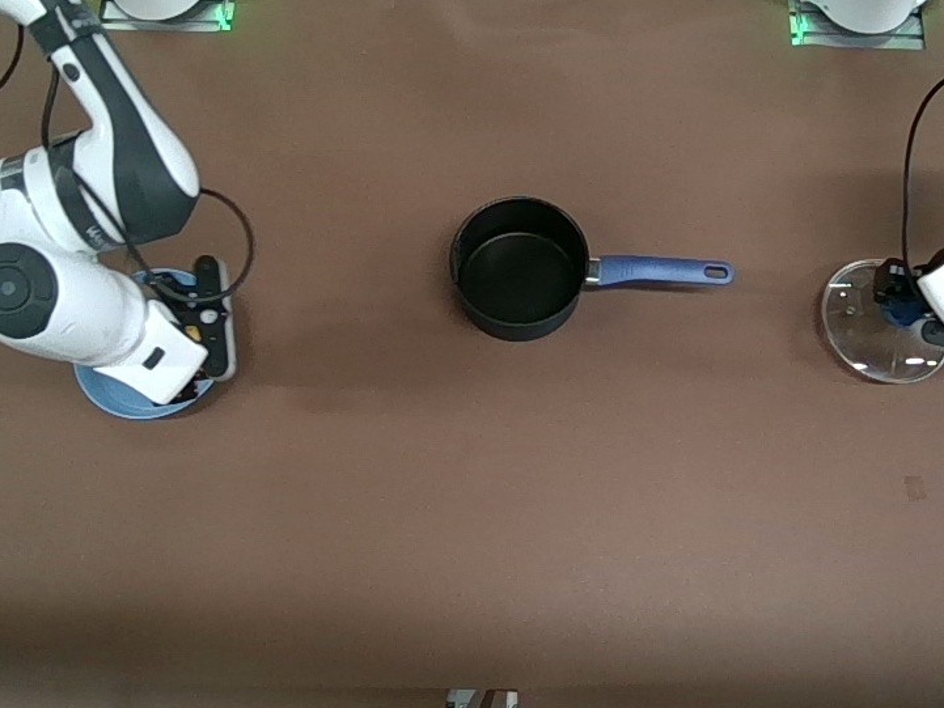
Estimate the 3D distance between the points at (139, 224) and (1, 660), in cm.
61.6
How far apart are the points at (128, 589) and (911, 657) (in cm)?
91.1
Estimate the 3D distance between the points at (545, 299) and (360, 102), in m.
0.395
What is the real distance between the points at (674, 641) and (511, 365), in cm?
38.1
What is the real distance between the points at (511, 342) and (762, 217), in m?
0.385
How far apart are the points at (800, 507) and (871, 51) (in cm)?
67.4
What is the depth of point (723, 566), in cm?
101.5
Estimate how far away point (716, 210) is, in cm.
116.4
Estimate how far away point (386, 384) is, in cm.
108.4
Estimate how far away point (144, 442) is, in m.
1.061
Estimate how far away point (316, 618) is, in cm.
99.6
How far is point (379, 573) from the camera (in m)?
1.011
